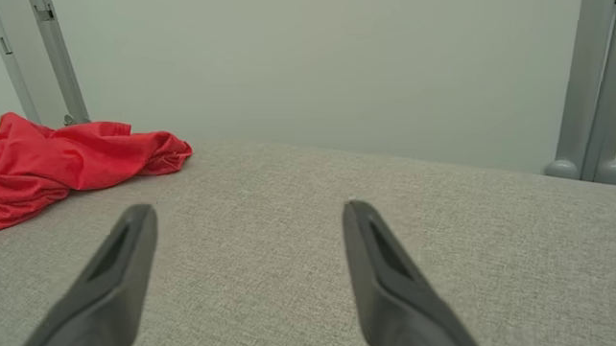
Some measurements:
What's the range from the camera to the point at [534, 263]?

About 29.9 cm.

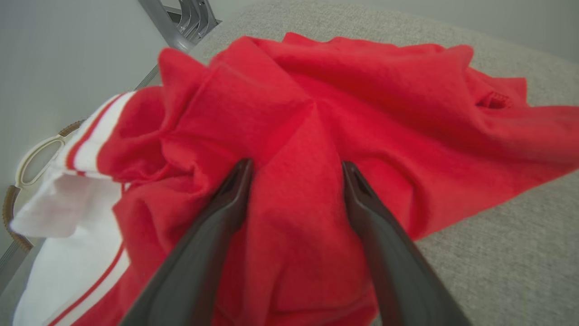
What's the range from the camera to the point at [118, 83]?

About 43.1 cm.

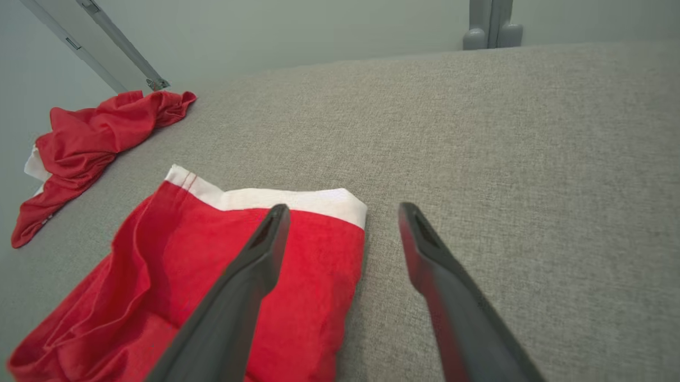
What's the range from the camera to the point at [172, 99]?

About 33.5 cm.

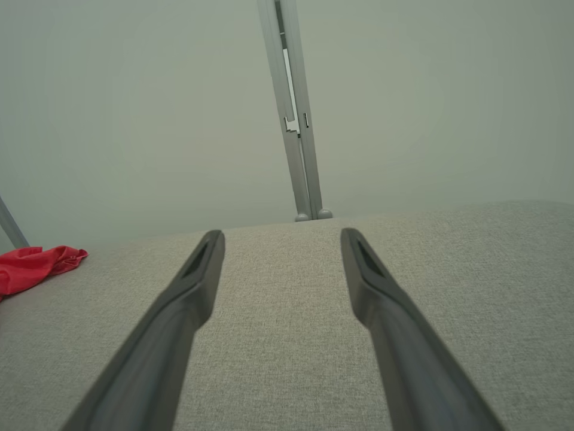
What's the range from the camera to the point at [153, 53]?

About 61.6 cm.

